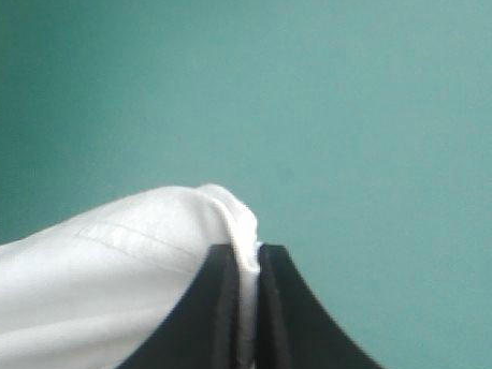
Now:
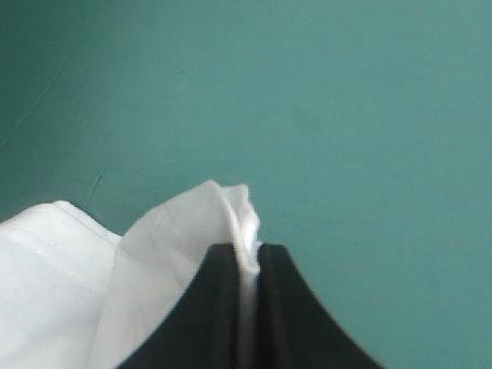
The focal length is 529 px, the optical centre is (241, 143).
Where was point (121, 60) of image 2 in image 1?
[148, 136]
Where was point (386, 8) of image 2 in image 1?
[333, 92]
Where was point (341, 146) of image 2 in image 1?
[303, 191]
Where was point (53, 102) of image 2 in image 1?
[101, 167]
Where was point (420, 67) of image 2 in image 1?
[359, 133]
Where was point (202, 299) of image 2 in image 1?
on the gripper
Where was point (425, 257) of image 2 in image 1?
[366, 269]
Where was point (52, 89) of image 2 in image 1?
[100, 158]
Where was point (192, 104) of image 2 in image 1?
[198, 165]
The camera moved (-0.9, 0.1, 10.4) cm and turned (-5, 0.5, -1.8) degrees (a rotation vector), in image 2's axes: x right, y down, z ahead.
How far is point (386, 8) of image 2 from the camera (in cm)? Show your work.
Match in image 1: (333, 92)
Lens distortion: small
With the camera's turn undone = (333, 92) rotated by (5, -0.5, 1.8) degrees = (332, 48)
Disparity in x = 332 - 386 = -54 px
Pixels from centre = 332 - 241 = 91 px
Depth = (focal length * move right - pixels from centre * move ahead) / disparity = (529 * (-0.9) - 91 * 10.4) / (-54) = (-476.1 - 946.4) / (-54) = -1422.5 / (-54) = 26.3 cm
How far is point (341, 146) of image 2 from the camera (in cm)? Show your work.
Match in image 1: (303, 191)
Lens distortion: small
With the camera's turn undone = (303, 191) rotated by (5, -0.5, 1.8) degrees = (297, 147)
Disparity in x = 297 - 341 = -44 px
Pixels from centre = 297 - 241 = 56 px
Depth = (focal length * move right - pixels from centre * move ahead) / disparity = (529 * (-0.9) - 56 * 10.4) / (-44) = (-476.1 - 582.4) / (-44) = -1058.5 / (-44) = 24.1 cm
